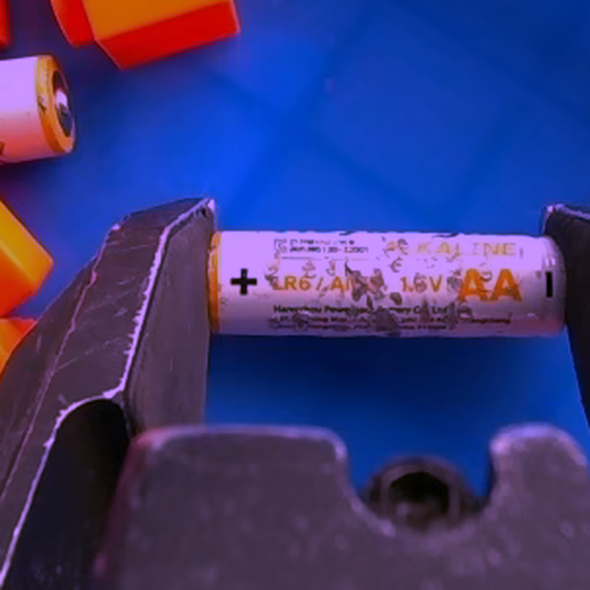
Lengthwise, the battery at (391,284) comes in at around 48 millimetres.
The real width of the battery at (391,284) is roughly 14 millimetres.
